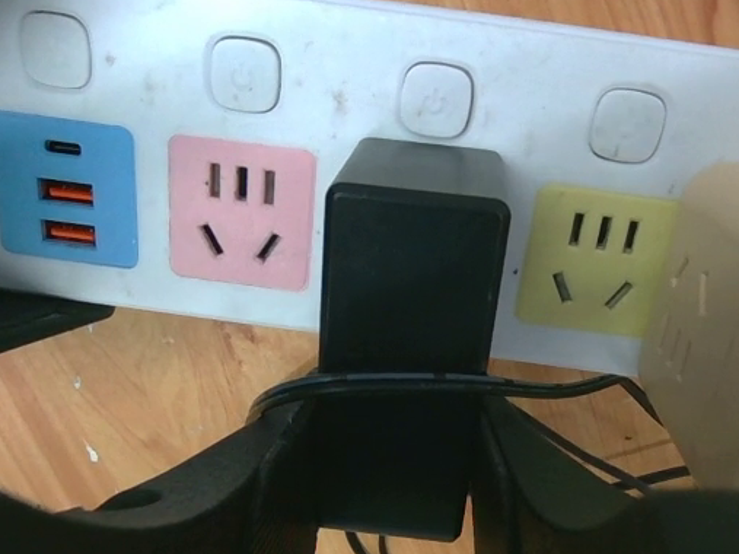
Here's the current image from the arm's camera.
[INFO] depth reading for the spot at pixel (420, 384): 11.1 cm
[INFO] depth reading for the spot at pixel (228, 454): 8.8 cm
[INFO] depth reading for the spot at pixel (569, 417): 18.8 cm
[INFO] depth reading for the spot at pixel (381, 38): 13.2 cm
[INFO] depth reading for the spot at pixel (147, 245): 15.5 cm
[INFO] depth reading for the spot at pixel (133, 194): 15.1 cm
